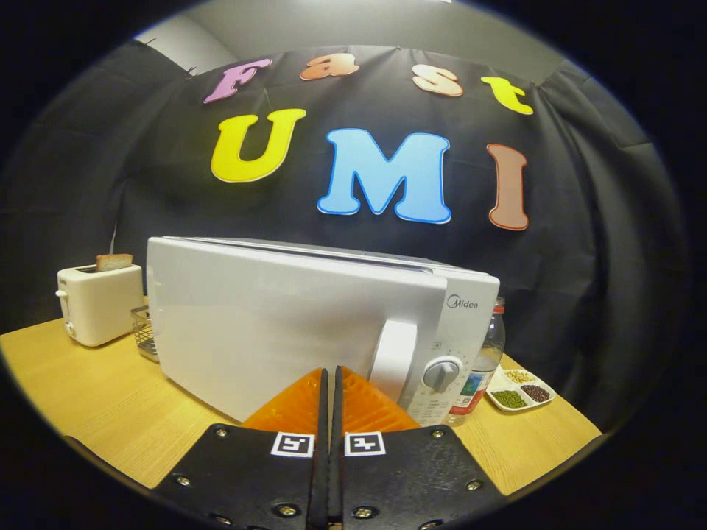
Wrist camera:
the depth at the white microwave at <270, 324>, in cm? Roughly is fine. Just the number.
15

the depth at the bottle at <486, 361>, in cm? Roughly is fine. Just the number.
22

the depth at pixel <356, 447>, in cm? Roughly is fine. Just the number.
6

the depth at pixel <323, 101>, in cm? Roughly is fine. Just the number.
59

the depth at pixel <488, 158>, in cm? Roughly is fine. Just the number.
55

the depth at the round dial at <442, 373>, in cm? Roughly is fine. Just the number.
19

